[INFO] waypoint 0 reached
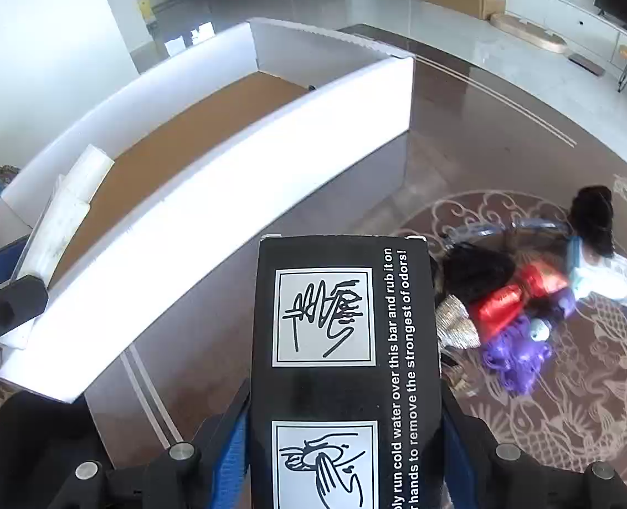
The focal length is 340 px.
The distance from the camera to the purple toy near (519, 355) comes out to 20.5 centimetres.
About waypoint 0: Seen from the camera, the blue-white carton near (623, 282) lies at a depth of 21.5 centimetres.
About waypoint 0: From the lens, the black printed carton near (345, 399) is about 9.4 centimetres away.
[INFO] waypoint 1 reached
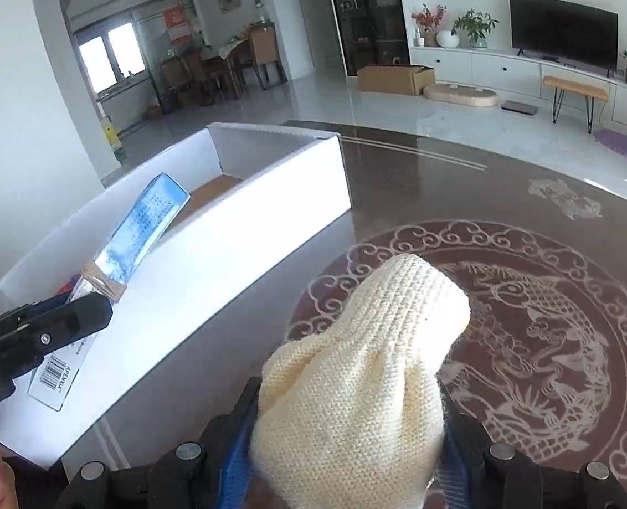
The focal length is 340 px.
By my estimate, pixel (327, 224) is 40.7 centimetres from the camera.
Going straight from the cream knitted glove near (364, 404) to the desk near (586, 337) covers 25.4 centimetres.
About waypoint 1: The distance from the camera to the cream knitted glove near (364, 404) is 8.2 centimetres.
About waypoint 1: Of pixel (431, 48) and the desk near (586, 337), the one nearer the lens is the desk near (586, 337).
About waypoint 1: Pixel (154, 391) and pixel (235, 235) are 16.9 centimetres apart.
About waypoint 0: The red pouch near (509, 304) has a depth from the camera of 22.5 centimetres.
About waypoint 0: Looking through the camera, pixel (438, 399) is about 9.2 centimetres away.
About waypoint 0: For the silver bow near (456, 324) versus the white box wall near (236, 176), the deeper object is the white box wall.
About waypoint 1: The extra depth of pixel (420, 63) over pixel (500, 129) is 84.1 centimetres.
